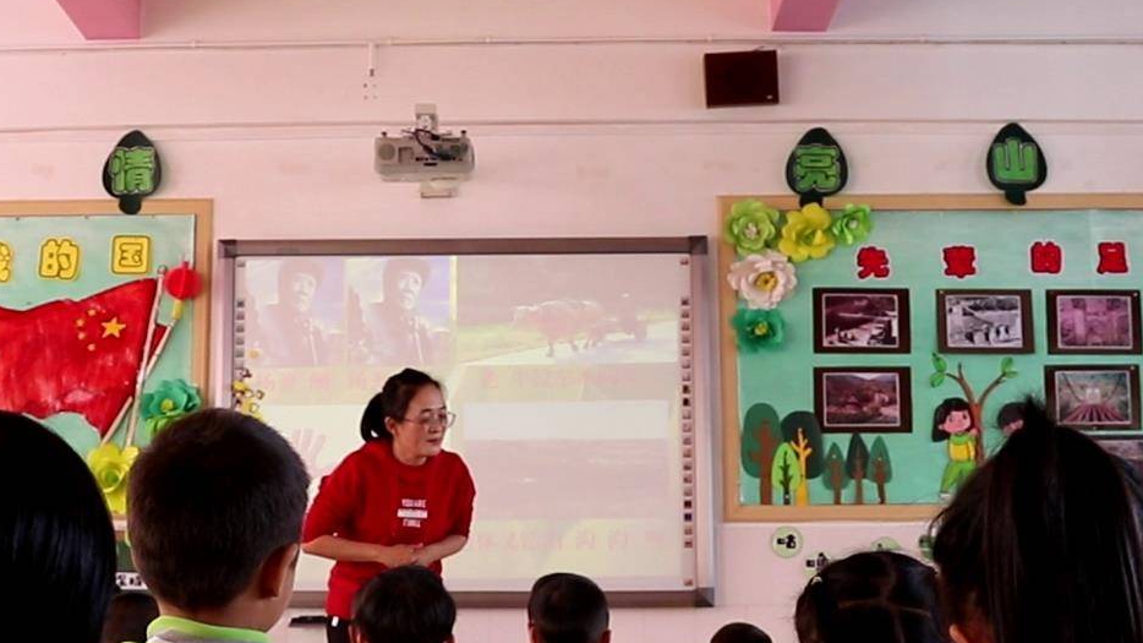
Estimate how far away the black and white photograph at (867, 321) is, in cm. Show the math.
Edges: (811, 320), (910, 320)
Physical size ≈ 37.4 cm
Apparent size = 910 - 811 = 99 px
Focal length ≈ 1680 px
Distance from the camera = focal length · physical size / apparent size = 1680 · 37.4 / 99 = 634.7 cm
